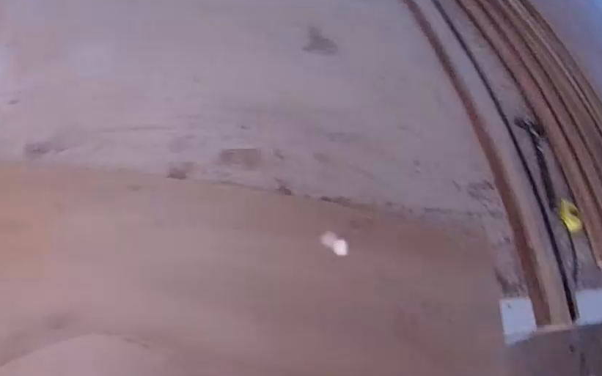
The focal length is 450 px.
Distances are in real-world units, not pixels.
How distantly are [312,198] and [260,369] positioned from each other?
34.3 cm

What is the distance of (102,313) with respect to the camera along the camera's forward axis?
0.608 metres

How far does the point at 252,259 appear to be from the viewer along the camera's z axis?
728 mm

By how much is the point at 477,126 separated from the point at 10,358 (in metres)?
1.130

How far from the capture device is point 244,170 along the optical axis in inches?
33.82

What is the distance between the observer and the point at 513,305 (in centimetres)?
81.5

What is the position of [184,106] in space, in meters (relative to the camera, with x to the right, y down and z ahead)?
(-0.235, -0.175, 0.924)

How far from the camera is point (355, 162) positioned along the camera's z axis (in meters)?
0.930

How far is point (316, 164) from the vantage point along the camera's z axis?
902 millimetres

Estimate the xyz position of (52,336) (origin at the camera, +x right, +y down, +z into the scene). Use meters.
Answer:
(-0.362, 0.216, 0.567)

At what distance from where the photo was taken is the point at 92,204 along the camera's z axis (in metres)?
0.736

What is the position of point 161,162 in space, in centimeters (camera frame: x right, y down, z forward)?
(-26.4, -5.3, 84.0)

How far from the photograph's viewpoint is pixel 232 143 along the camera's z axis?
889 millimetres

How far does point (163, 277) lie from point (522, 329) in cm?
67.6

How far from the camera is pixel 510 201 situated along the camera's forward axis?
0.971m

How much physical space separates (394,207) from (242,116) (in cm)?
35.7

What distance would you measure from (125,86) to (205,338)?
585 mm

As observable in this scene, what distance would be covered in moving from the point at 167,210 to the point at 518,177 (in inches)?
32.36
